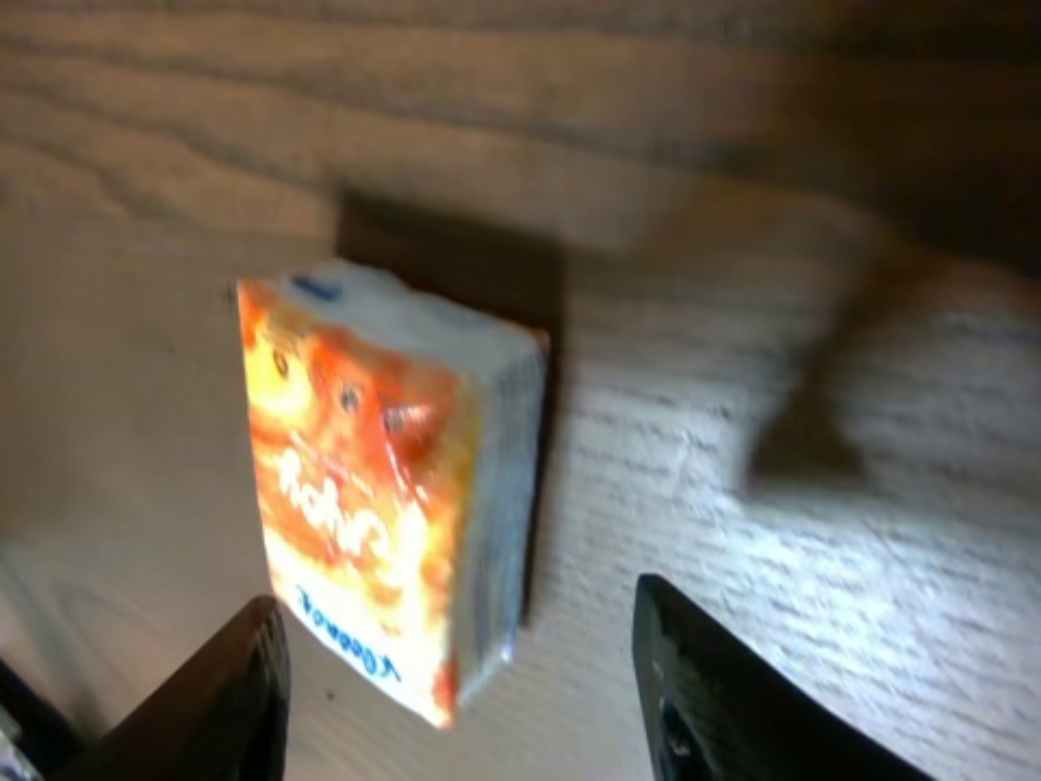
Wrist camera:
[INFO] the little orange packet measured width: 5.0 cm.
